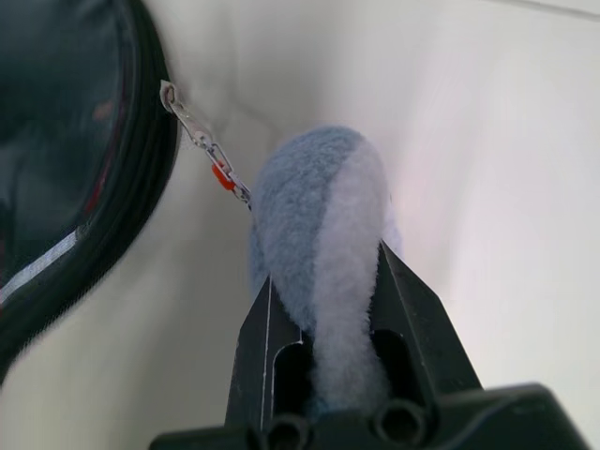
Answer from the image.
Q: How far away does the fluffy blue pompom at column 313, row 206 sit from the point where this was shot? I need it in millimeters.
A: roughly 70 millimeters
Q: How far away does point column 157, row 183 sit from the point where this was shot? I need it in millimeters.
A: roughly 148 millimeters
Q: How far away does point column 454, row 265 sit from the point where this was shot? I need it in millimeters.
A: roughly 145 millimeters
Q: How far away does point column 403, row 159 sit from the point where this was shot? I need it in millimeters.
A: roughly 155 millimeters
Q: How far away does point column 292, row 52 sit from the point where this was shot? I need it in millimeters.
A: roughly 164 millimeters
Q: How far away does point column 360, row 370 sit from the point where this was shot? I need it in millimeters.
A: roughly 61 millimeters
